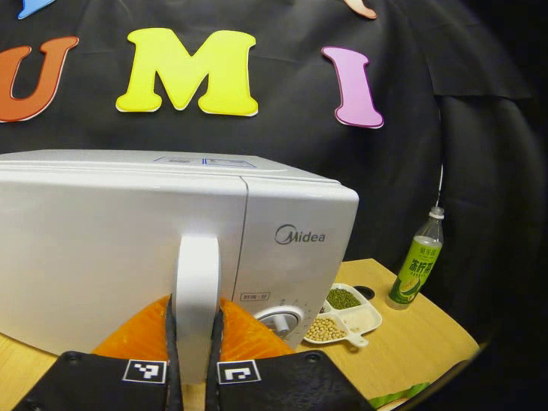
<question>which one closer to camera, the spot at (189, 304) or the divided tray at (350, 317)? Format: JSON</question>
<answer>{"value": "spot at (189, 304)"}</answer>
